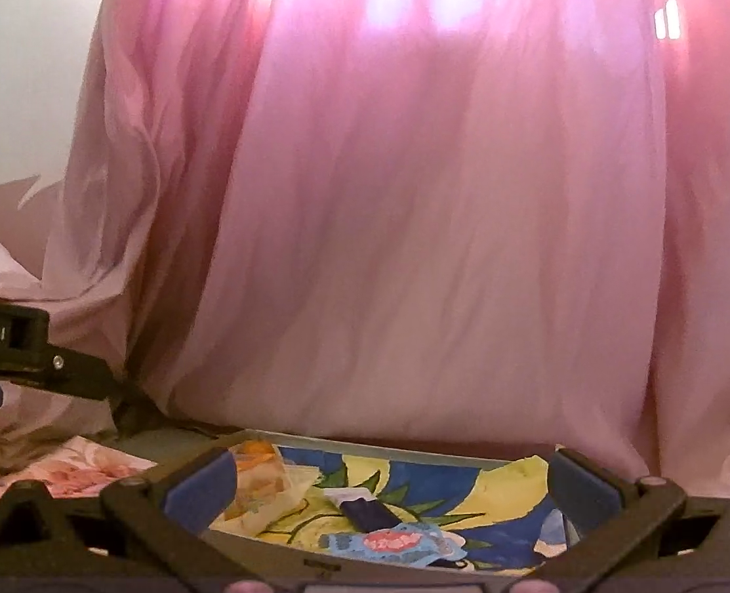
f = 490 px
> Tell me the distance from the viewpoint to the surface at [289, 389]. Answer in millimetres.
Looks like 596 mm.
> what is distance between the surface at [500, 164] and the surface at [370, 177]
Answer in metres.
Looks like 0.162 m.
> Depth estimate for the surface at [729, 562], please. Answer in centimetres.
Depth: 4.7 cm.
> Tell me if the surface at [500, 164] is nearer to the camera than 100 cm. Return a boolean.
True
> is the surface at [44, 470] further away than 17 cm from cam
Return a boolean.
True
